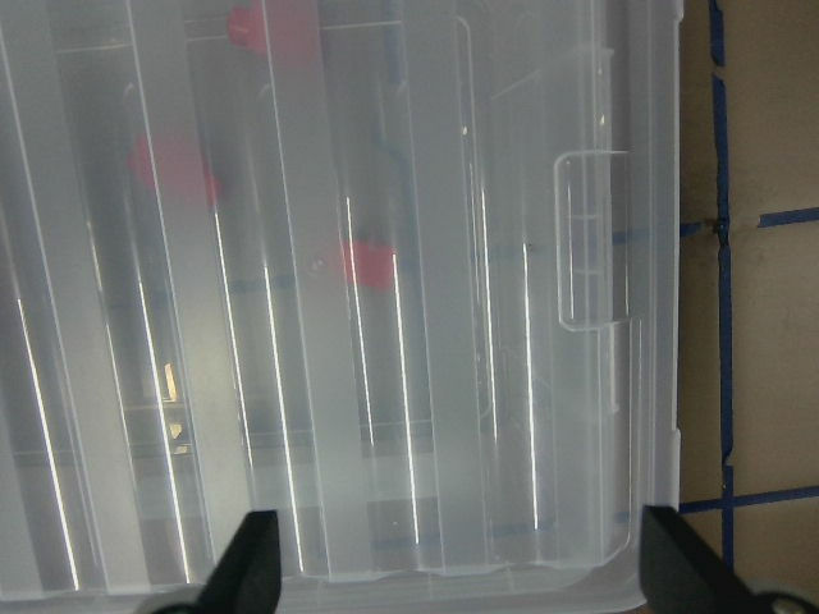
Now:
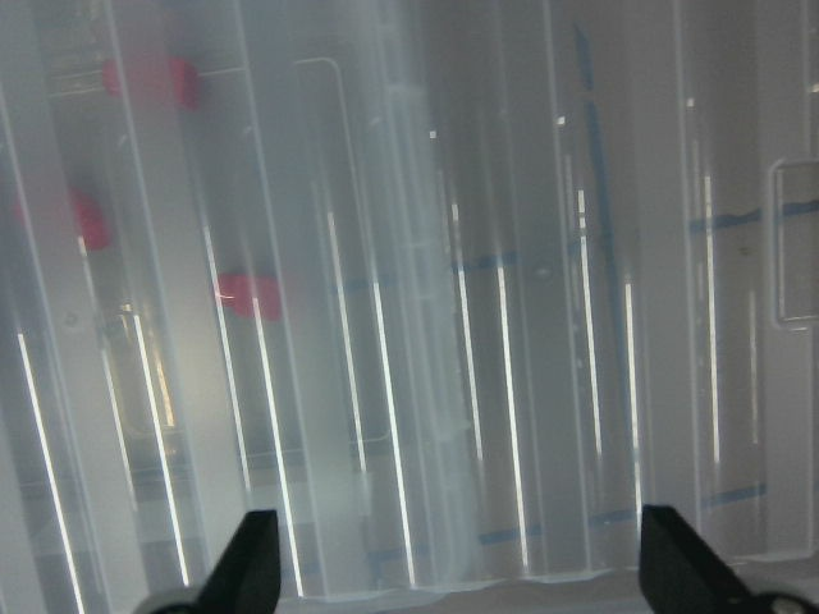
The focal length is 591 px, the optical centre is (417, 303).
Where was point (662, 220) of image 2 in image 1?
out of view
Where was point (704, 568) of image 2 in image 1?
on the gripper
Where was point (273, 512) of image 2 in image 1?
on the gripper
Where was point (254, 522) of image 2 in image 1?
on the gripper
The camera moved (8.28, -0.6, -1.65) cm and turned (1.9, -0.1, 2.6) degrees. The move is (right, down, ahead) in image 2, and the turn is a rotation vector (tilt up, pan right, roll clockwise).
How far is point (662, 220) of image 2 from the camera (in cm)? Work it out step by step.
Same point in image 1: out of view, so can't triangulate
Depth by eye ~ 30.3 cm
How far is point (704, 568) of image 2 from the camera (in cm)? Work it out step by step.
Same point in image 1: it moves with the camera, so can't triangulate
Depth by eye ~ 11.5 cm
